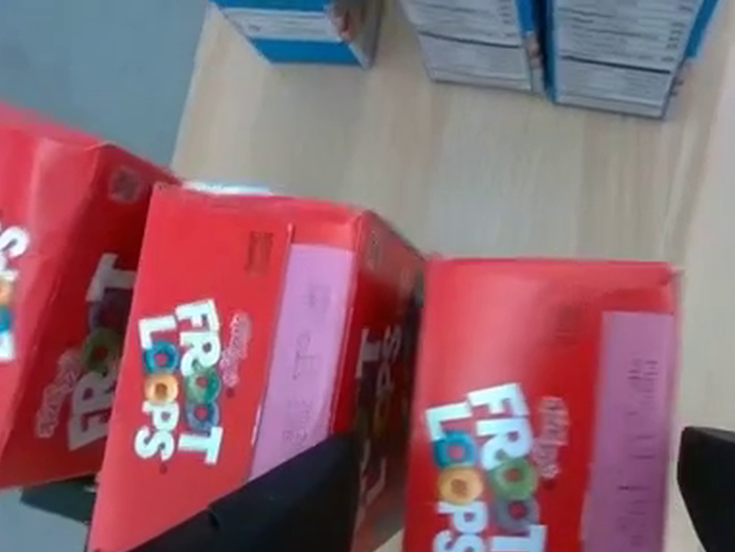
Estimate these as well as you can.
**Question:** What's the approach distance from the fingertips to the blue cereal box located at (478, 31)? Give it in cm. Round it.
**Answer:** 12

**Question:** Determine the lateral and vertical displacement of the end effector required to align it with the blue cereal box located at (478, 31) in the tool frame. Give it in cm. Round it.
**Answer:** left by 1, up by 8

